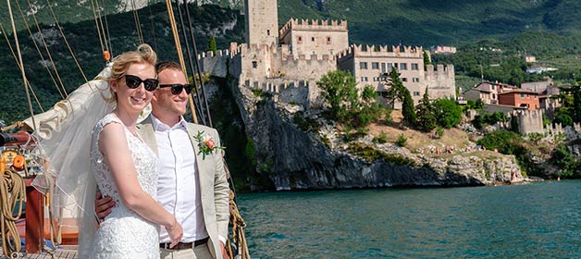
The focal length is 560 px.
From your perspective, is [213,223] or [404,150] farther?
[404,150]

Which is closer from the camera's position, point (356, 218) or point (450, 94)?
point (356, 218)

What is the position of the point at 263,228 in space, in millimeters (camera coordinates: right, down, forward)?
(-1179, 4297, 24312)

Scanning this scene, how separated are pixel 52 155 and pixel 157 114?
863mm

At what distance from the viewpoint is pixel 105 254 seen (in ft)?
10.8

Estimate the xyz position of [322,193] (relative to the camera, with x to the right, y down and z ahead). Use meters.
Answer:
(2.62, 5.27, 46.12)

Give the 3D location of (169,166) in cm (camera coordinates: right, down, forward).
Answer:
(-85, 26, 396)

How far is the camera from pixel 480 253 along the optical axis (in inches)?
659

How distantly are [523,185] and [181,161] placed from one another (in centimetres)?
4586

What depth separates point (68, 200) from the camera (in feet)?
13.0

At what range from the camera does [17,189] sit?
5602 mm

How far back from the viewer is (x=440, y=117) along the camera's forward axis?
54125 mm

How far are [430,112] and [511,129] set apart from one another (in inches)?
378

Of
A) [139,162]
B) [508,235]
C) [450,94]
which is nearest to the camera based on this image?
[139,162]

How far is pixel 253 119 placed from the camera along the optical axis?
5544 centimetres

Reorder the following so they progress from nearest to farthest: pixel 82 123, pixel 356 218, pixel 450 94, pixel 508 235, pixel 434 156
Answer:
pixel 82 123 < pixel 508 235 < pixel 356 218 < pixel 434 156 < pixel 450 94

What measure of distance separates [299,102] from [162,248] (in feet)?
163

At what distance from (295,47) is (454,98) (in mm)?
18364

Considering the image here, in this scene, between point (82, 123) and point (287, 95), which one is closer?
point (82, 123)

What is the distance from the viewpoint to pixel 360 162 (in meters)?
50.5

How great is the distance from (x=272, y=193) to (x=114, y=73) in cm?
4663

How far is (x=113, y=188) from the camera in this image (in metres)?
3.43

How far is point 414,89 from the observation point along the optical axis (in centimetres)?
5928
